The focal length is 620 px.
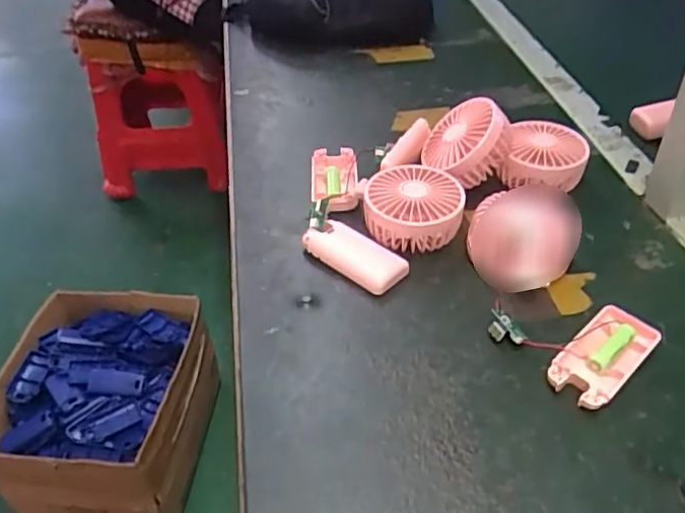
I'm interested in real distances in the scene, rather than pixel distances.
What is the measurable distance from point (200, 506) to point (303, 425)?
815 mm

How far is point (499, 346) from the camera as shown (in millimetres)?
462

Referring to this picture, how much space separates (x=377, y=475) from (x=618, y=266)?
0.970 ft

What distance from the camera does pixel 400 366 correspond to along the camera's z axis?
0.45 meters

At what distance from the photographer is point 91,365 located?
1061 mm

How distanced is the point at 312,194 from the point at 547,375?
11.16 inches

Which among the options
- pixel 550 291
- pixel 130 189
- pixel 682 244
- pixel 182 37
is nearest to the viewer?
pixel 550 291

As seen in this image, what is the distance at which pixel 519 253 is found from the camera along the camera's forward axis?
0.50 m

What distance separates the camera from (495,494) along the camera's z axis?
14.85 inches

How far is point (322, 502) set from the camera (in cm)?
37.2

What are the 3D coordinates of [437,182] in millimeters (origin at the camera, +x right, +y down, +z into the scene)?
(86, -66, 552)

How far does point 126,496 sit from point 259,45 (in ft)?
2.37

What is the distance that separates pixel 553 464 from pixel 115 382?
83.0cm

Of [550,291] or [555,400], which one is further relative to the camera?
[550,291]

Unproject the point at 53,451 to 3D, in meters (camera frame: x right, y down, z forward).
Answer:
(-0.454, 0.307, 0.977)

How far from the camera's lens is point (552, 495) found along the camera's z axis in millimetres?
374

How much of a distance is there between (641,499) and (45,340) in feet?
3.32

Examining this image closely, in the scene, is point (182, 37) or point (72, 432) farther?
point (182, 37)

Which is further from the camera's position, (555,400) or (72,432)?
(72,432)

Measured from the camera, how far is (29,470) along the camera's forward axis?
37.31 inches

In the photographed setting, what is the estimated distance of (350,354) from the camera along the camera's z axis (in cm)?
45.8

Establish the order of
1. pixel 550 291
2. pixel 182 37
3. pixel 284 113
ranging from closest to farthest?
pixel 550 291, pixel 284 113, pixel 182 37

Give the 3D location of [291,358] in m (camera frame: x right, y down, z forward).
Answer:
(-0.037, 0.075, 0.457)
